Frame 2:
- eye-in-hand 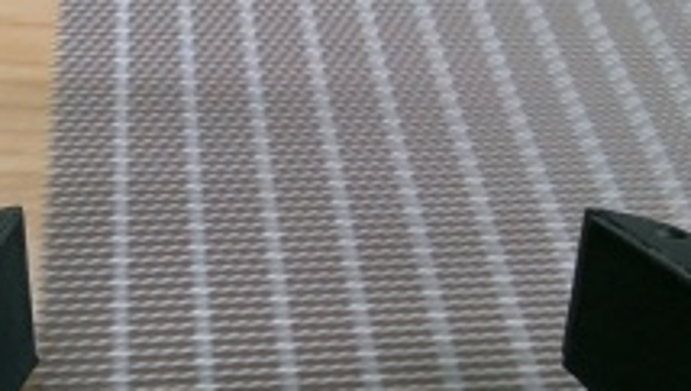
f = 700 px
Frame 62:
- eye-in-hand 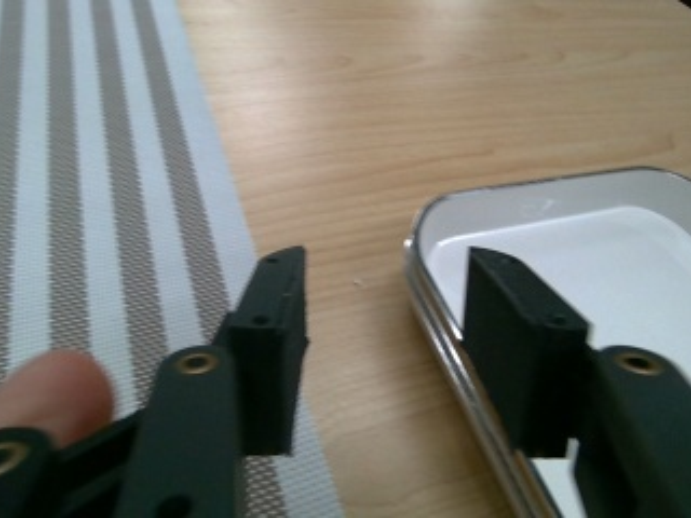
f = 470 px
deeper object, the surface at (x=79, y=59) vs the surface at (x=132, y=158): surface at (x=79, y=59)
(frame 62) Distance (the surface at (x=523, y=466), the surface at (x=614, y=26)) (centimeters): 41.9
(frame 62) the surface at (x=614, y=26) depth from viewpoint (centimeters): 38.8
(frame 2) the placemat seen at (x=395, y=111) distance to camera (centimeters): 13.9
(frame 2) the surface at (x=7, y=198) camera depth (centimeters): 11.3
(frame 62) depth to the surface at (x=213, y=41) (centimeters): 27.3
